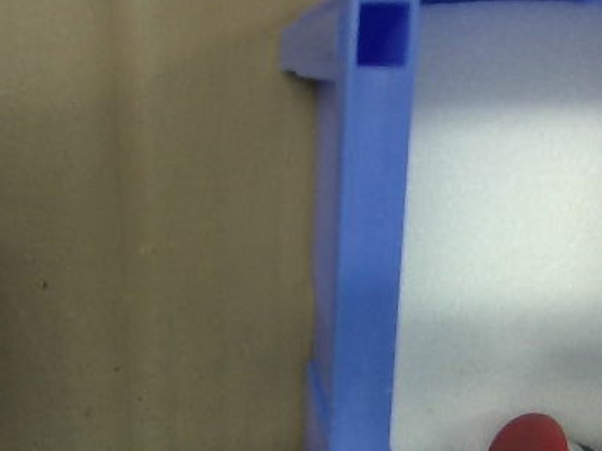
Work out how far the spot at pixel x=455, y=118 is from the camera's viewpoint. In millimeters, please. About 241 mm.
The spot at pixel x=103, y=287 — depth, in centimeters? Roughly 26.5 cm from the viewpoint.
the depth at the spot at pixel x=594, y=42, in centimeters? About 24.1 cm.
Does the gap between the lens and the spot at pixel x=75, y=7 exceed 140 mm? Yes
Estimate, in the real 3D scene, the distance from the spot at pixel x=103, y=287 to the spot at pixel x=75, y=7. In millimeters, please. It comes to 94 mm.
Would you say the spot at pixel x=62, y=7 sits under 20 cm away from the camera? No
